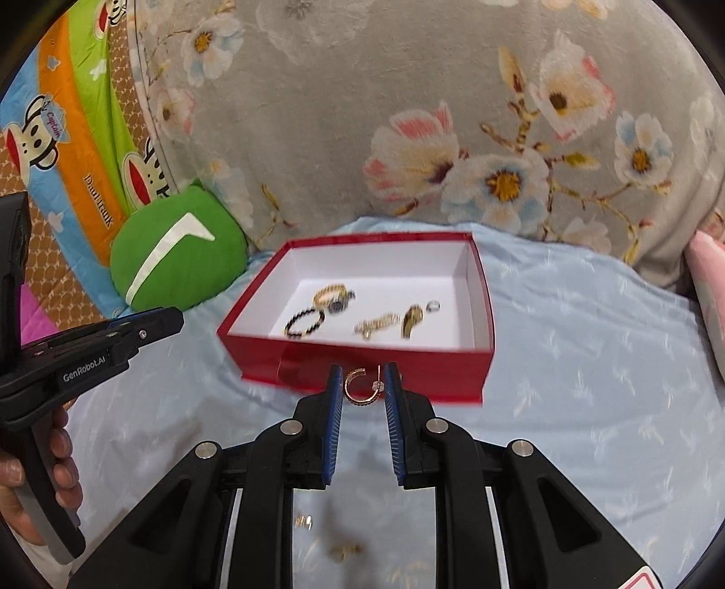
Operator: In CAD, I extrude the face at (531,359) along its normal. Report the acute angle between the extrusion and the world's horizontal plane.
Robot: 90°
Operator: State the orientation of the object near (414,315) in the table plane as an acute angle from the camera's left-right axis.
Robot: 53°
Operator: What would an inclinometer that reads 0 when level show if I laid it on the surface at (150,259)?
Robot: 60°
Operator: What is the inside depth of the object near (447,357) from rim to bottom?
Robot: 3.4 inches
